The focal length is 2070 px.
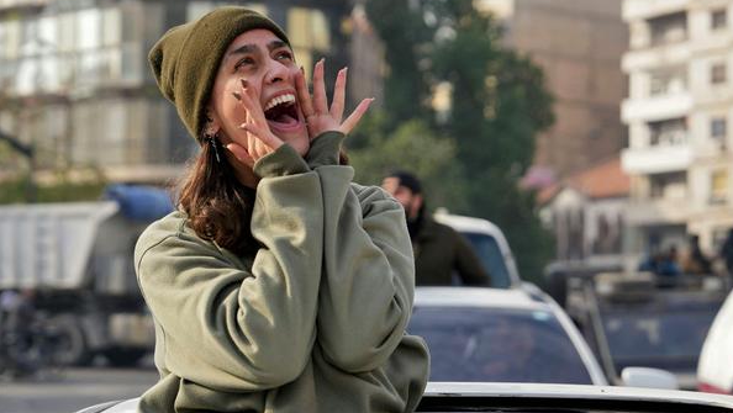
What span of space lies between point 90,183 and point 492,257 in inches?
1697

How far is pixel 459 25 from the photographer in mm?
70793

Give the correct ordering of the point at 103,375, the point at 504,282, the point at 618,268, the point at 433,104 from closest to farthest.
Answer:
1. the point at 504,282
2. the point at 618,268
3. the point at 103,375
4. the point at 433,104

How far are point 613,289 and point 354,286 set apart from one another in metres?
13.7

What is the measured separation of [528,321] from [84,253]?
30041 millimetres

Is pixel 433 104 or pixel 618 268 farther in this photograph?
pixel 433 104

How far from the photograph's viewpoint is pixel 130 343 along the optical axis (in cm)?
3818

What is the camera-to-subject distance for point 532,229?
6947 cm

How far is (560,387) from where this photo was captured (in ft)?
12.9

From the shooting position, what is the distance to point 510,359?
335 inches

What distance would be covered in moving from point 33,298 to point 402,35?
3346 centimetres

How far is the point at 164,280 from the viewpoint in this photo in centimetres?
357

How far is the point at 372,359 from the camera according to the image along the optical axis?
345 centimetres

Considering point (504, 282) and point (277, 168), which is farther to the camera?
point (504, 282)

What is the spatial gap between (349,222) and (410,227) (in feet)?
24.7

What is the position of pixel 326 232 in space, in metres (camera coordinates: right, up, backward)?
(-0.07, -0.04, -3.47)

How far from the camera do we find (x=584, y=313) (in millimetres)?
17037

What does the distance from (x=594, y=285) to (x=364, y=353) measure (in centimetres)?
1442

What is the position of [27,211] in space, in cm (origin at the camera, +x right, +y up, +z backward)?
(-651, -9, -3973)

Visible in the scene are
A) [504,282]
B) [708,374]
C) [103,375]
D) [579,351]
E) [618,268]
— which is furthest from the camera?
[103,375]

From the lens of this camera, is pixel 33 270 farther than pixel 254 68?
Yes

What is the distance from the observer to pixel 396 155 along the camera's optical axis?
212 feet

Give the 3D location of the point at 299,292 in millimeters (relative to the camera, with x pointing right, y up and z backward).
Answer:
(-111, -142, -3405)
